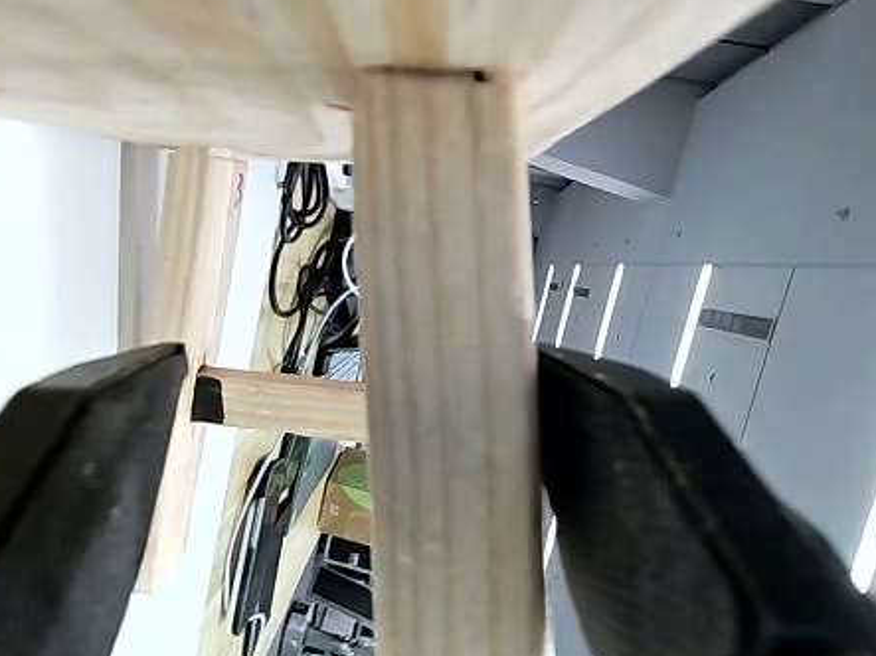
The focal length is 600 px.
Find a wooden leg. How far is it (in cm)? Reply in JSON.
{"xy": [443, 220], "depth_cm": 7.8}
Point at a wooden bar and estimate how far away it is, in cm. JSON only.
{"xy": [321, 408], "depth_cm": 23.9}
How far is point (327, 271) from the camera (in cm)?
61.3
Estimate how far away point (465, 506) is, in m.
0.081
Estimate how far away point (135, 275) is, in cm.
24.6
